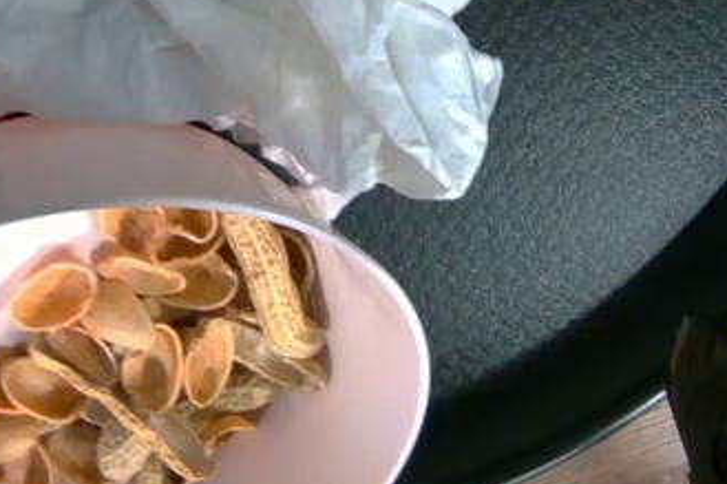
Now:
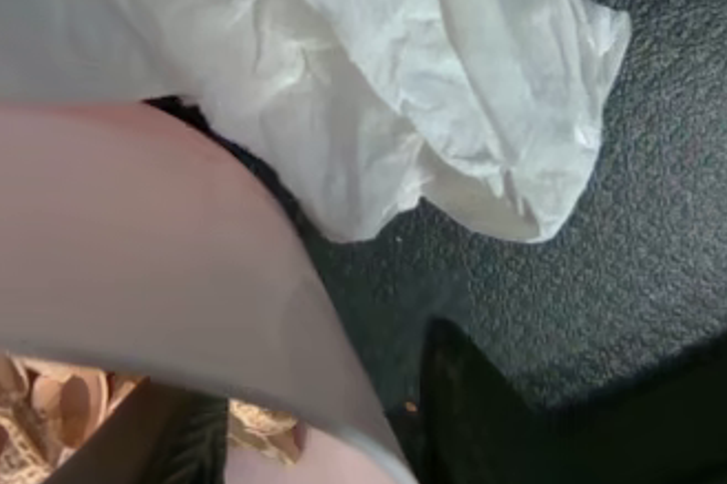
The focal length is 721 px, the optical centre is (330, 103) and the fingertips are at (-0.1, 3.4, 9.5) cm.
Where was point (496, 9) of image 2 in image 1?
[420, 55]
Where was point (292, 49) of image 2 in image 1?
[298, 83]
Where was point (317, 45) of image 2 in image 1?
[312, 80]
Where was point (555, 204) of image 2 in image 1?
[461, 175]
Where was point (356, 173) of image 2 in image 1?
[342, 157]
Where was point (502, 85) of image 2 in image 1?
[426, 100]
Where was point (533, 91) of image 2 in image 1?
[444, 104]
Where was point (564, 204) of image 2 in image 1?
[466, 175]
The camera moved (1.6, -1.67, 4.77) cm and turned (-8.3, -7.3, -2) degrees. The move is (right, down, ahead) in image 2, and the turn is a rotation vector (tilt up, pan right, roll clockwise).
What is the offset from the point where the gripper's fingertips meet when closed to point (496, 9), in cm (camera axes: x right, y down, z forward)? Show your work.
In image 1: (420, 55)
Lens distortion: small
Corrected for the turn = (420, 55) rotated by (8.3, 7.3, 2) degrees = (522, -49)
Disparity in y = -49 - 9 = -58 px
Pixels from centre = -49 - 103 = -152 px
Depth = (focal length * move down - pixels from centre * move ahead) / disparity = (721 * (-1.67) - (-152) * 4.77) / (-58) = (-1204.07 - (-725.04)) / (-58) = -479.03 / (-58) = 8.3 cm
Right of the camera = (x - centre x) * depth / focal length = (496 - 330) * 8.3 / 721 = 1.9 cm
Down from the camera = (y - centre y) * depth / focal length = (9 - 103) * 8.3 / 721 = -1.1 cm
Offset = (right, down, depth) - fingertips = (1.9, -1.1, 8.3) - (-0.1, 3.4, 9.5) = (2.0, -4.5, -1.2) cm
Between the fingers? no
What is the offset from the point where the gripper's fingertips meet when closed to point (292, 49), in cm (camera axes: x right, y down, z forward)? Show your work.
In image 1: (298, 83)
Lens distortion: small
Corrected for the turn = (298, 83) rotated by (8.3, 7.3, 2) degrees = (393, -23)
Disparity in x = 393 - 292 = 101 px
Pixels from centre = 393 - 330 = 63 px
Depth = (focal length * move right - pixels from centre * move ahead) / disparity = (721 * 1.6 - 63 * 4.77) / 101 = (1153.6 - 300.51) / 101 = 853.09 / 101 = 8.4 cm
Right of the camera = (x - centre x) * depth / focal length = (292 - 330) * 8.4 / 721 = -0.4 cm
Down from the camera = (y - centre y) * depth / focal length = (49 - 103) * 8.4 / 721 = -0.6 cm
Offset = (right, down, depth) - fingertips = (-0.4, -0.6, 8.4) - (-0.1, 3.4, 9.5) = (-0.3, -4.0, -1.1) cm
Between the fingers? no
